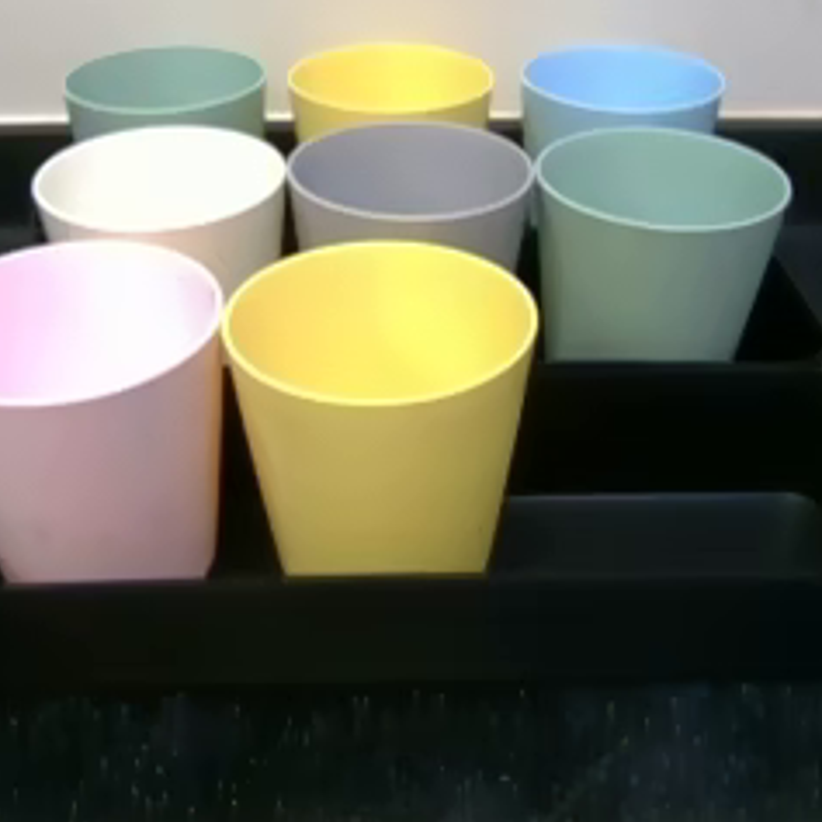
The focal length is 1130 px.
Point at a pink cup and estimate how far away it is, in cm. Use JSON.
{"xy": [60, 341], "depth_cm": 29.9}
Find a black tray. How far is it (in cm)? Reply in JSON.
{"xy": [730, 539], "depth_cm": 33.3}
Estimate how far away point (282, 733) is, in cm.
27.6
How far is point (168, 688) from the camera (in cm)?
28.3
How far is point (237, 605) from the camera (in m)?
0.263
